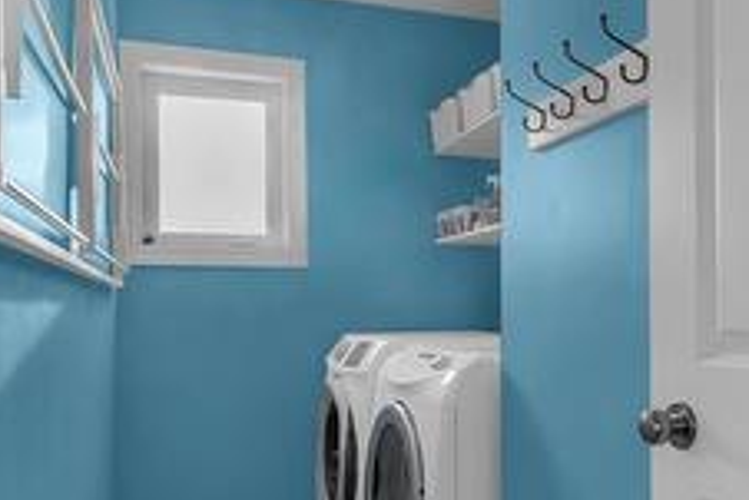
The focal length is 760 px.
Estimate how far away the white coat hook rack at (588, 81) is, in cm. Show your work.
Opposite edges: (508, 100), (646, 38)
True size ≈ 31.0 cm
Apparent size = √((646 − 508)² + (100 − 38)²) = 151 px
Distance from the camera = focal length × true size ÷ apparent size = 760 × 31.0 ÷ 151 = 156.0 cm
